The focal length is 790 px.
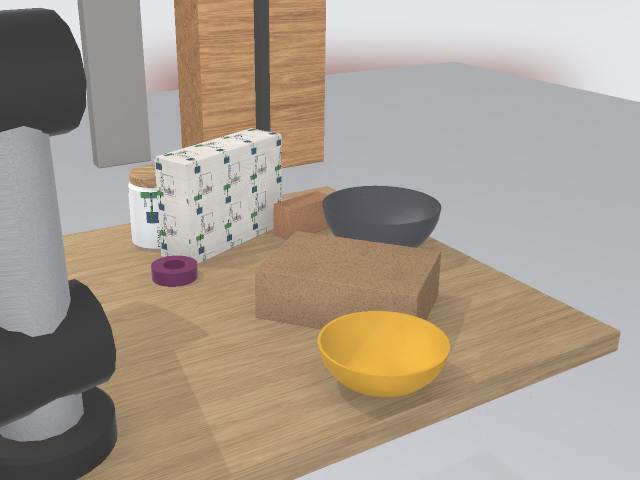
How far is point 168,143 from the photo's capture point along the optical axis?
4434 millimetres

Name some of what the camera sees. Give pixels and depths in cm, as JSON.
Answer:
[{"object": "box", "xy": [344, 280], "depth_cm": 93.2}]

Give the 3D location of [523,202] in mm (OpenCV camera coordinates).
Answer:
(922, -170, 3567)

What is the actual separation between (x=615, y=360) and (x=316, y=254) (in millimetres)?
1575

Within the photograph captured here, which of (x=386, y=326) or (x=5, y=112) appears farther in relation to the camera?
(x=386, y=326)

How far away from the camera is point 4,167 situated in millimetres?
601

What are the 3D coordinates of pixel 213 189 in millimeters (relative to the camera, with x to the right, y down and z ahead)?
(-152, -72, 1124)

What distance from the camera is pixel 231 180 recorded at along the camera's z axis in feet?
3.779

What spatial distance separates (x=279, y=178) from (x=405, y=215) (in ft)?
0.680

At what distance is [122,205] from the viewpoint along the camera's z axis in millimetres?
3465

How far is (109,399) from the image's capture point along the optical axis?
0.750 meters

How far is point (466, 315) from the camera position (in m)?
0.994

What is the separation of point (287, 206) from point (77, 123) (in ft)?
1.939

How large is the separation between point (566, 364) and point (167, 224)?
0.572 metres

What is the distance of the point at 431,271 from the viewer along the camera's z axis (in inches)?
38.03

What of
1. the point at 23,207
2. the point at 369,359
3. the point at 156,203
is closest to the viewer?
the point at 23,207

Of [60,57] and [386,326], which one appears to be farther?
[386,326]

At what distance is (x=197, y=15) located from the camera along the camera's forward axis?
11.523ft
